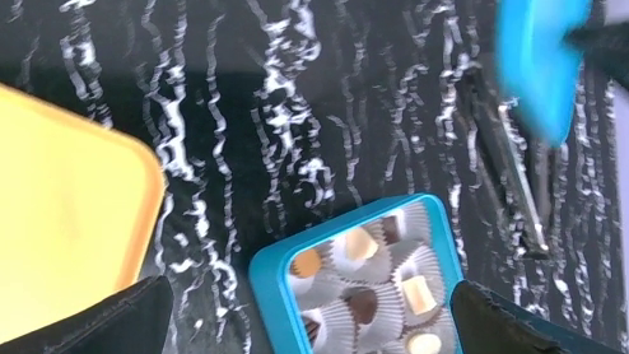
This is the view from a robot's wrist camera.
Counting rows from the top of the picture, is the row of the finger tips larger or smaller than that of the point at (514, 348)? smaller
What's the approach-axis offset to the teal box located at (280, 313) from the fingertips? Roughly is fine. 117 mm
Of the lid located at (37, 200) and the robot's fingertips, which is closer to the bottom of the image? the robot's fingertips
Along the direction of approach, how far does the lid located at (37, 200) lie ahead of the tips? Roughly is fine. 144 mm
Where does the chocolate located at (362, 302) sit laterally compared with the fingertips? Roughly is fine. 41 mm right
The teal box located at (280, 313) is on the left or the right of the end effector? left
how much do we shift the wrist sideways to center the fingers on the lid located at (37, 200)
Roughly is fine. 188 mm left
